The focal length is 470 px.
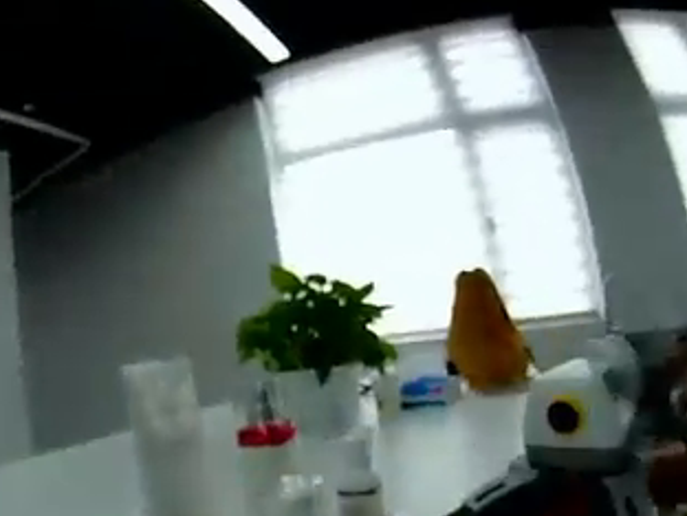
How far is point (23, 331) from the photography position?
3096 mm

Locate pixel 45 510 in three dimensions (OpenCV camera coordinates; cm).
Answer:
(-38.8, 32.6, 45.8)

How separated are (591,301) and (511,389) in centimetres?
130.6

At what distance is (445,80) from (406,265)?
43.03 inches

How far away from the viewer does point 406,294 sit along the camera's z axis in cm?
243.2

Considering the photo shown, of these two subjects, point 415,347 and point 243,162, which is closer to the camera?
point 415,347

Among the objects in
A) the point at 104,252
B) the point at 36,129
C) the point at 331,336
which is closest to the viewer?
the point at 331,336

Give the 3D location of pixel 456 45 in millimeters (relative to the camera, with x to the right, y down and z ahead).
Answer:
(720, -1259, 2505)

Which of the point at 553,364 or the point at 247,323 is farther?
the point at 553,364

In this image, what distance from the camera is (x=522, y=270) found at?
228.5 centimetres

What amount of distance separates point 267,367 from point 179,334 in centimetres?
182.3

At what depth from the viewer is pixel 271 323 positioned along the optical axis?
3.519ft

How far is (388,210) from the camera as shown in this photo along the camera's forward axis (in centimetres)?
251.2

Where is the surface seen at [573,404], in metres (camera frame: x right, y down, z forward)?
(0.151, 0.081, 0.263)

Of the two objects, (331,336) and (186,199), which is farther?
(186,199)

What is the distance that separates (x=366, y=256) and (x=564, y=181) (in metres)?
1.174

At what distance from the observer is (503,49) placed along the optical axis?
95.63 inches

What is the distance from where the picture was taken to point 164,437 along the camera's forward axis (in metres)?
0.203

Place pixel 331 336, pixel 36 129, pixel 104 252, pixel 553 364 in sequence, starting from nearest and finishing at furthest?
pixel 331 336 → pixel 553 364 → pixel 36 129 → pixel 104 252

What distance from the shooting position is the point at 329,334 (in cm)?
103.2

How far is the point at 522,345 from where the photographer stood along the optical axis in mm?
1349

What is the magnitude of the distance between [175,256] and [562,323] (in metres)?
2.242

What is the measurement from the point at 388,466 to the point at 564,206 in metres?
2.072
